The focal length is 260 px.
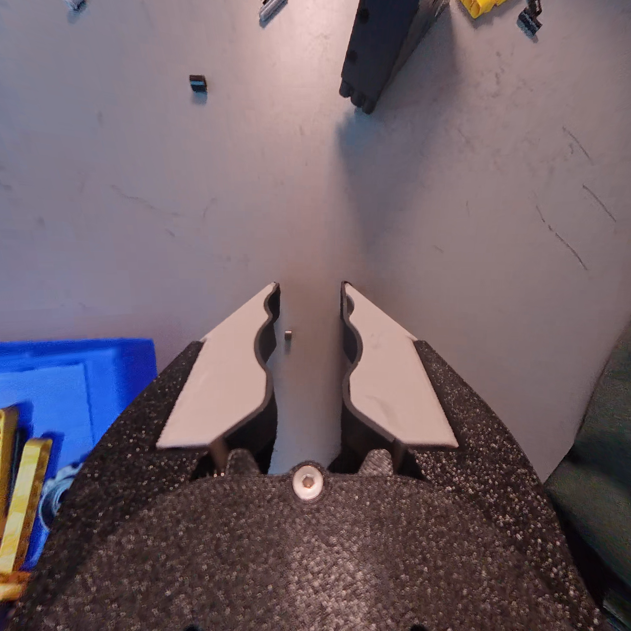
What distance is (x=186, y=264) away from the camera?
0.518 feet

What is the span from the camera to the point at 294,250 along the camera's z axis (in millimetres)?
163

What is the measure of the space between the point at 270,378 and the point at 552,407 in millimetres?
197

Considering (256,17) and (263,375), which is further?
(256,17)

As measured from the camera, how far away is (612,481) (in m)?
0.15

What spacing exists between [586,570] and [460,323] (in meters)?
0.16

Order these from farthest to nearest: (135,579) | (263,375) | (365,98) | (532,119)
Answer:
(532,119), (365,98), (263,375), (135,579)

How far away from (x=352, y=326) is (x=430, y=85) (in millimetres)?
176

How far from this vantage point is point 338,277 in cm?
16.5

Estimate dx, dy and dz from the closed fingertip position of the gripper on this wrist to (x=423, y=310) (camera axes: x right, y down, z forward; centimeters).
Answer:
(6.8, 1.1, 1.6)

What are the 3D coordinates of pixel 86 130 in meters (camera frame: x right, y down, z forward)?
(-0.134, -0.108, 0.154)

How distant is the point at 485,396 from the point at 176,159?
0.791 ft

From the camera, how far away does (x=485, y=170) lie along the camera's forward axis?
17.2cm

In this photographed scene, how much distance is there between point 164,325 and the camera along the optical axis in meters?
0.16

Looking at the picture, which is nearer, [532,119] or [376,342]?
[376,342]

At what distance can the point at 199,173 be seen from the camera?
159mm

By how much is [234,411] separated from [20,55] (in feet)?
0.80

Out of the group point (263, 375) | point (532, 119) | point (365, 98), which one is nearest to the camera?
point (263, 375)

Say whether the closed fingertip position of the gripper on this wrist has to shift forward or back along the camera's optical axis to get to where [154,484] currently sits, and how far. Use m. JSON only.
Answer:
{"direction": "back", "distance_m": 0.097}

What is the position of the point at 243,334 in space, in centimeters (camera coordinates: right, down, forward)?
(-2.7, 0.7, 9.8)

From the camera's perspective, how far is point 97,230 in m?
0.15

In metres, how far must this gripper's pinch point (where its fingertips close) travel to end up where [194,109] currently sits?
0.13

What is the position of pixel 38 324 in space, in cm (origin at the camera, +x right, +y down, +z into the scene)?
(-15.8, 0.5, 15.1)

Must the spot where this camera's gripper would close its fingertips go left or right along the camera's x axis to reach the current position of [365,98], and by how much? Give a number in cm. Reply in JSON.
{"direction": "right", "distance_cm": 2.8}

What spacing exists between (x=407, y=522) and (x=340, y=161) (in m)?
0.18

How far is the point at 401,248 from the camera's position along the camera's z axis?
0.17 metres

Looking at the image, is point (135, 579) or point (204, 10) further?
point (204, 10)
